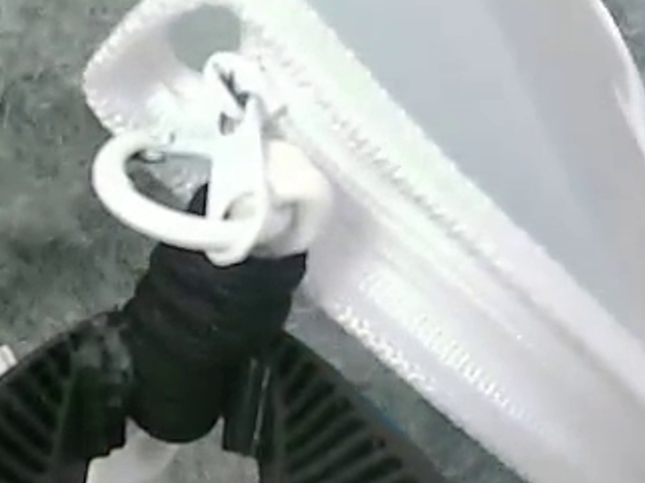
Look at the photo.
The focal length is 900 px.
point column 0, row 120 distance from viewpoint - 10 inches
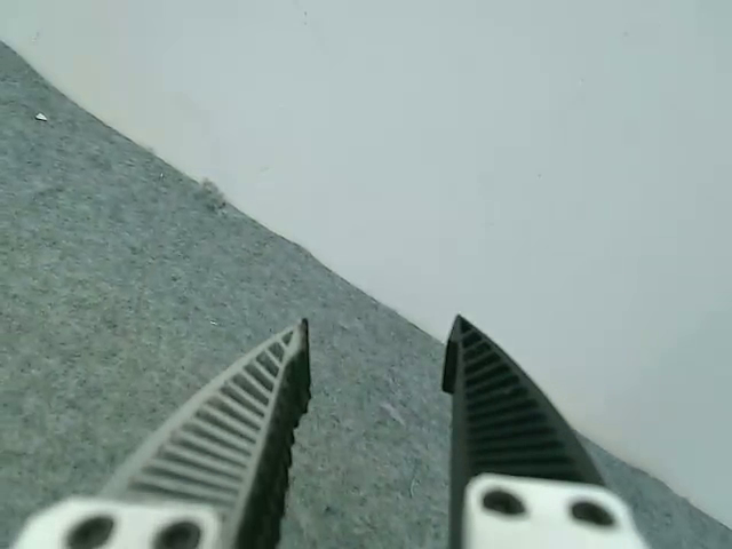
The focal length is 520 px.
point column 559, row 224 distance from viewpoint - 18 inches
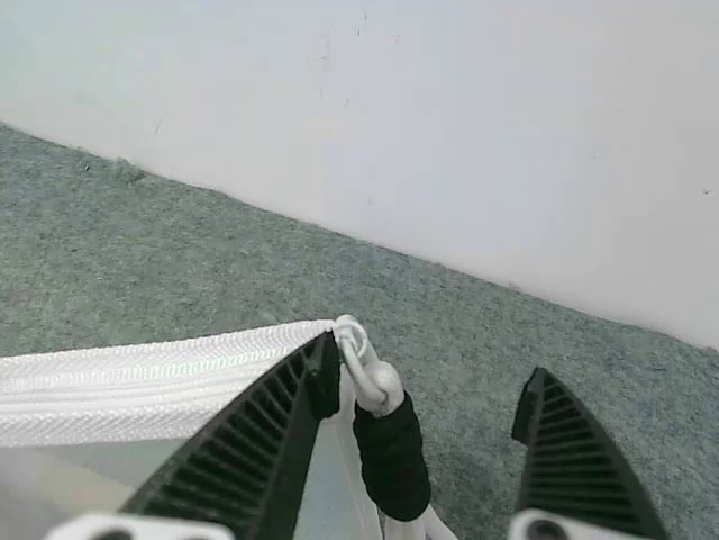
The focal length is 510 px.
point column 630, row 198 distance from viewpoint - 14 inches
